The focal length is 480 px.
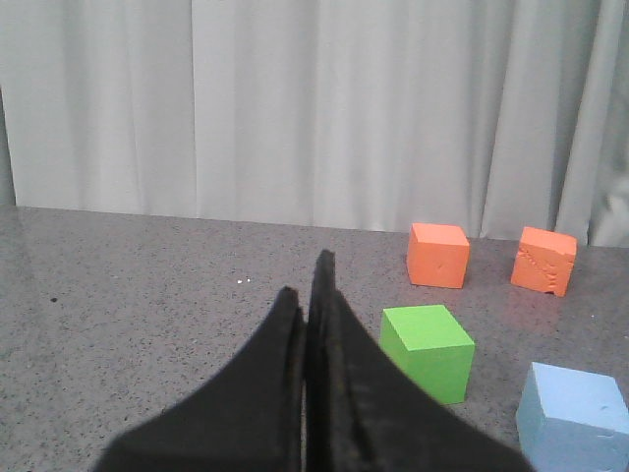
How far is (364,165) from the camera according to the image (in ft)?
2.382

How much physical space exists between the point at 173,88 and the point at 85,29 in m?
0.141

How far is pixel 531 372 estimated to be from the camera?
0.386 m

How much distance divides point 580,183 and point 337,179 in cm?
35.1

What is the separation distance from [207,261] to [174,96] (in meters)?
0.248

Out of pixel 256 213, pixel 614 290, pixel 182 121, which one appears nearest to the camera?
pixel 614 290

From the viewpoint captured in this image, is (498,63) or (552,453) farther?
(498,63)

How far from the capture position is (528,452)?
0.361m

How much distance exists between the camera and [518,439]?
39.2cm

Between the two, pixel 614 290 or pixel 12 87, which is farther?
pixel 12 87

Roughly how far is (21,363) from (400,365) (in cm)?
34.1

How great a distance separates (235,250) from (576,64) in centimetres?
52.6

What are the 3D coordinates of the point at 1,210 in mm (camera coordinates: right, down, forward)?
(-486, -5, 752)

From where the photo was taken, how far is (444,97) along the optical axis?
2.238ft

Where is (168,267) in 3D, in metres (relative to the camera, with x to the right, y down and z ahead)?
(-0.186, 0.068, 0.614)

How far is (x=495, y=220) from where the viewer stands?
0.735 meters

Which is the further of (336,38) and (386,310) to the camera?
(336,38)

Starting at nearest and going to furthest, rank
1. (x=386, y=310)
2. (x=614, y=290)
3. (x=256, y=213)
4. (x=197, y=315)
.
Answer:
(x=386, y=310)
(x=197, y=315)
(x=614, y=290)
(x=256, y=213)

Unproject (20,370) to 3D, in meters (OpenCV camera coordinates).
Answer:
(-0.264, 0.139, 0.434)

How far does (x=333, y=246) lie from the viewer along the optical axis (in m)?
0.698

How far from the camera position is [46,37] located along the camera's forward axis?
687 mm

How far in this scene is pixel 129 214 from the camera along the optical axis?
2.508 ft

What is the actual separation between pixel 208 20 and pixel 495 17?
1.271 feet
